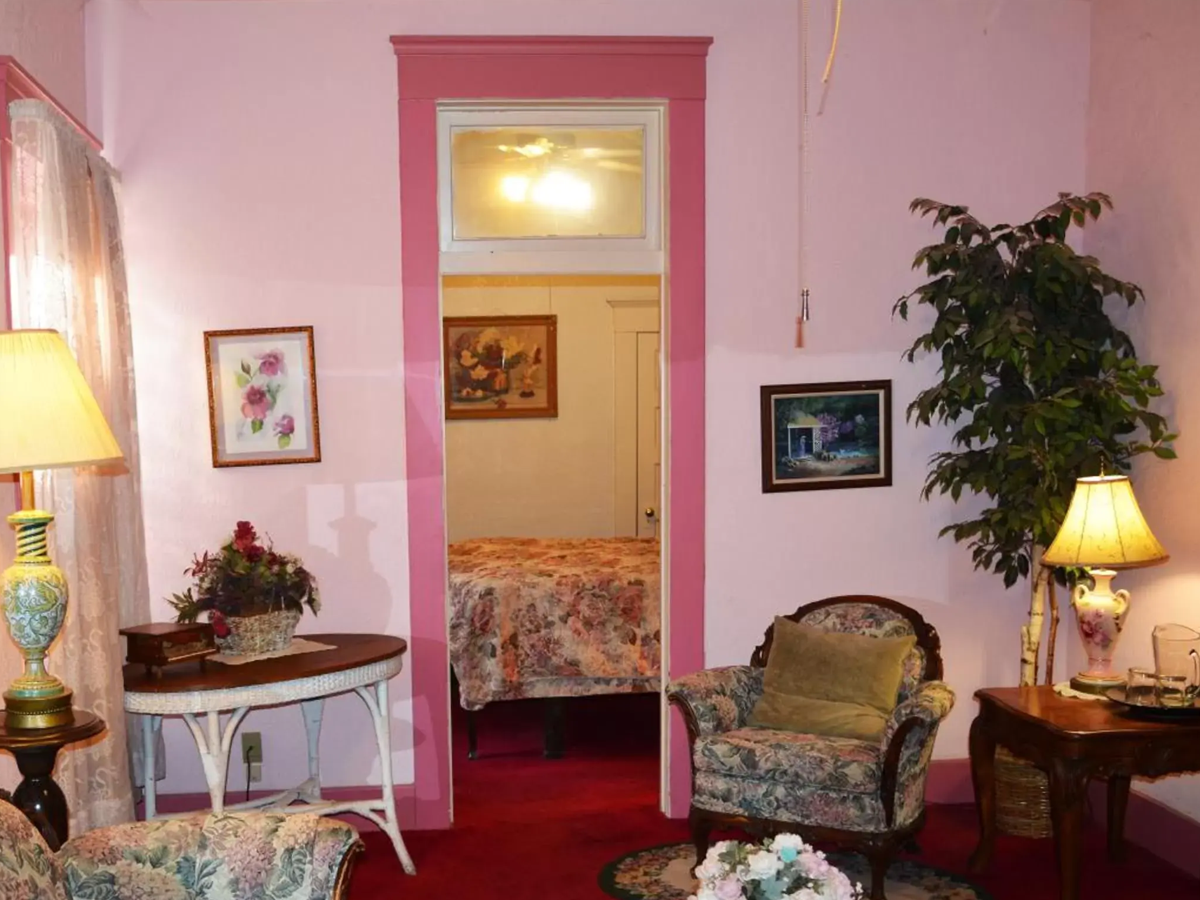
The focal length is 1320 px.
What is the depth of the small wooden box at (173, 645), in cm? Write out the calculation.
Edges: (126, 654), (213, 636)
Actual size ≈ 28.2 cm
Size in the image = sqrt((213 - 126)^2 + (654 - 636)^2) = 89 px
Depth = focal length * actual size / size in the image = 1320 * 28.2 / 89 = 418.2 cm
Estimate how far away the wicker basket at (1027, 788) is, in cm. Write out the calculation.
Edges: (1008, 750), (1012, 836)
Actual size ≈ 30.6 cm
Size in the image = sqrt((1012 - 1008)^2 + (836 - 750)^2) = 86 px
Depth = focal length * actual size / size in the image = 1320 * 30.6 / 86 = 469.7 cm
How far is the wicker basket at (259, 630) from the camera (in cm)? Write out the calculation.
Edges: (216, 640), (295, 629)
Actual size ≈ 26.6 cm
Size in the image = sqrt((295 - 216)^2 + (640 - 629)^2) = 80 px
Depth = focal length * actual size / size in the image = 1320 * 26.6 / 80 = 438.9 cm
